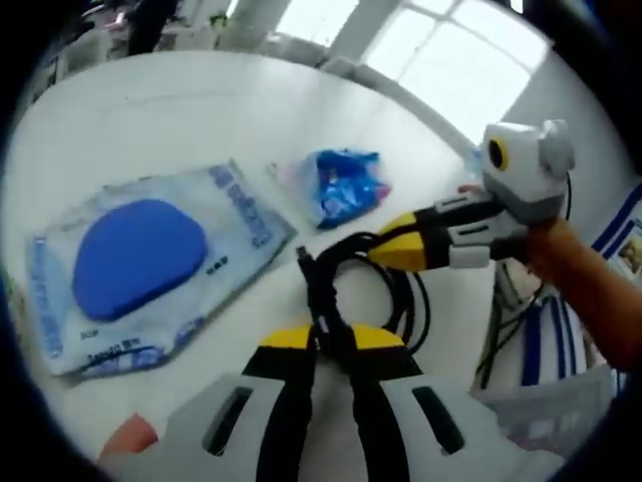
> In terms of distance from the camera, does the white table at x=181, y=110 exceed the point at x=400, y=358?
yes
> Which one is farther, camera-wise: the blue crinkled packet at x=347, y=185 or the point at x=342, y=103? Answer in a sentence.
Comparing the point at x=342, y=103 and the blue crinkled packet at x=347, y=185, the more distant object is the point at x=342, y=103.
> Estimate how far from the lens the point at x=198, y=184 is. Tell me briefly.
The point at x=198, y=184 sits 14.4 cm from the camera.
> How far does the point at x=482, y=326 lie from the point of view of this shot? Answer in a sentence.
In camera coordinates, the point at x=482, y=326 has a depth of 22.1 cm.
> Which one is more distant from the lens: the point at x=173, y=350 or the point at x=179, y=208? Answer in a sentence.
Seen from the camera, of the point at x=173, y=350 and the point at x=179, y=208 the further one is the point at x=179, y=208.
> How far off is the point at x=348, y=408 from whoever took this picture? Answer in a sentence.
The estimated depth of the point at x=348, y=408 from the camera is 10.6 cm.
